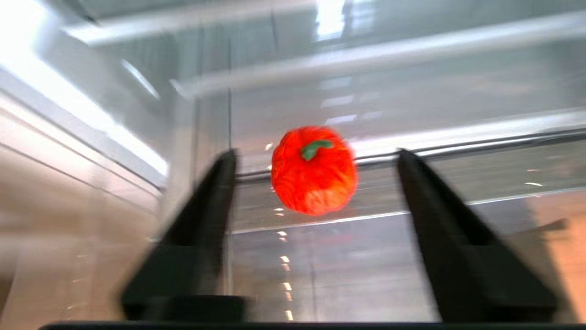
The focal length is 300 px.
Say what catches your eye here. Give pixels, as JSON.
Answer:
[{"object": "fruit", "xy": [314, 171]}]

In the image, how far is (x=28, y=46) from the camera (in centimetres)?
18.4

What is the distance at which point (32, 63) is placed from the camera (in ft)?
0.628

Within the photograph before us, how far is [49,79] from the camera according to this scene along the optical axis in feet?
0.673

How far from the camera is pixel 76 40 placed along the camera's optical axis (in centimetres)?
20.3

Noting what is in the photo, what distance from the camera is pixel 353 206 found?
33.4 centimetres

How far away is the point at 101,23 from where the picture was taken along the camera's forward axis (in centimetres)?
19.5

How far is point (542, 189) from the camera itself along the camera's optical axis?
31.1 cm

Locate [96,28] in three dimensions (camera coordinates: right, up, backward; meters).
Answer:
(-0.134, 0.093, -0.197)

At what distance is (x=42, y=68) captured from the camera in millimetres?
197
